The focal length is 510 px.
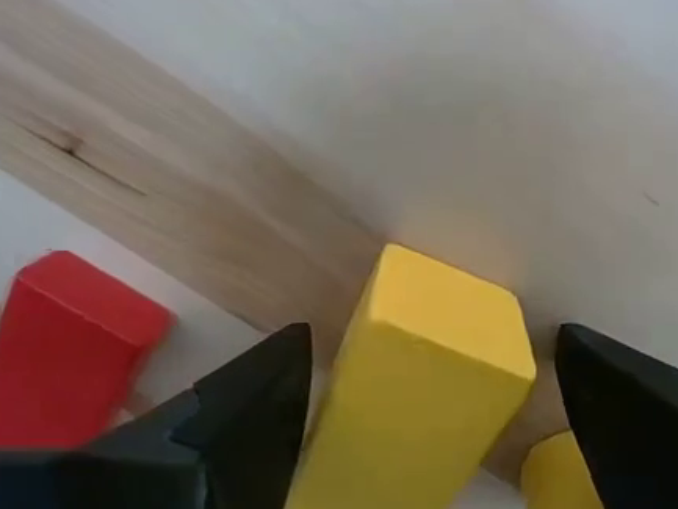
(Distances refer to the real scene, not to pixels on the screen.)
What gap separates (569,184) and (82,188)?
0.322ft

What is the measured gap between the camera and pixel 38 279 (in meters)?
0.11

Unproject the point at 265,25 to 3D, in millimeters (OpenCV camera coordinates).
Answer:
(-13, -40, 90)

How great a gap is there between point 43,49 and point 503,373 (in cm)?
10.2

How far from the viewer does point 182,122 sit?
101 millimetres

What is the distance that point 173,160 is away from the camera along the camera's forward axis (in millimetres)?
104

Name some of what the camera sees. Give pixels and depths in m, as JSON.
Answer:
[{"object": "yellow block", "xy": [425, 382], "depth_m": 0.079}, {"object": "red block", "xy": [57, 359], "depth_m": 0.116}]

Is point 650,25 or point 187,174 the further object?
point 187,174

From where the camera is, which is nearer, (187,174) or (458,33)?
(458,33)

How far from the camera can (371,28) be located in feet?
0.28

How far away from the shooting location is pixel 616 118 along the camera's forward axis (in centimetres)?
8.4

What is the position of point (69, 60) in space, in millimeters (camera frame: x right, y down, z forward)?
(-50, -36, 100)

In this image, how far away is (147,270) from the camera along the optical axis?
11.7 cm

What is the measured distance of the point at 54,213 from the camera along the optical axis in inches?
4.53

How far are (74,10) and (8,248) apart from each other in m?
0.06

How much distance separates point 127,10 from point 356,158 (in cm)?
4.8

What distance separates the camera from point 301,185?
0.10 metres
